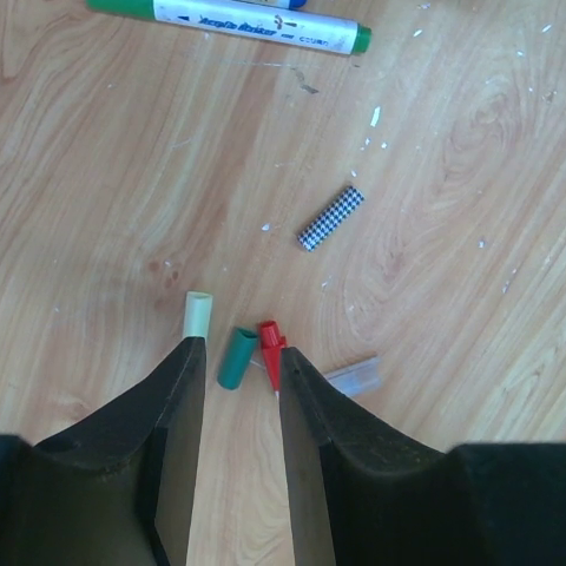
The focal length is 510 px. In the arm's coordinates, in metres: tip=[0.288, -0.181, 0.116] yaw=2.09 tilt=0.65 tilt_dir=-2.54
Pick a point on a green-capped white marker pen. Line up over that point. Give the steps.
Green-capped white marker pen: at (337, 28)
Spot straight below the gripper: (256, 279)
Gap right in the image ≈ 0.032 m
Gap up in the image ≈ 0.111 m
Image right, in the arm's axes = (cos(yaw), sin(yaw)) = (cos(2.09), sin(2.09)) = (-0.496, 0.868)
Image up, in the arm's axes = (-sin(yaw), cos(yaw)) = (-0.868, -0.496)
Move = gap right × image right + gap up × image up = 0.032 × (-0.496, 0.868) + 0.111 × (-0.868, -0.496) = (-0.112, -0.027) m
Goal = tip + move = (0.288, -0.181) + (-0.112, -0.027) = (0.176, -0.208) m
Length of the move = √((-0.112)² + (-0.027)²) = 0.115 m
Lined up to begin with (within 0.02 m)? 0.115 ≥ 0.02, so no
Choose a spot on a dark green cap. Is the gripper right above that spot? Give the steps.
Dark green cap: at (241, 348)
Spot straight below the gripper: (256, 279)
Gap right in the image ≈ -0.006 m
Gap up in the image ≈ -0.033 m
Image right, in the arm's axes = (cos(yaw), sin(yaw)) = (cos(2.09), sin(2.09)) = (-0.496, 0.868)
Image up, in the arm's axes = (-sin(yaw), cos(yaw)) = (-0.868, -0.496)
Move = gap right × image right + gap up × image up = -0.006 × (-0.496, 0.868) + (-0.033) × (-0.868, -0.496) = (0.032, 0.011) m
Goal = tip + move = (0.288, -0.181) + (0.032, 0.011) = (0.320, -0.170) m
Length of the move = √(0.032² + 0.011²) = 0.034 m
Lined up (within 0.02 m)? 0.034 ≥ 0.02, so no
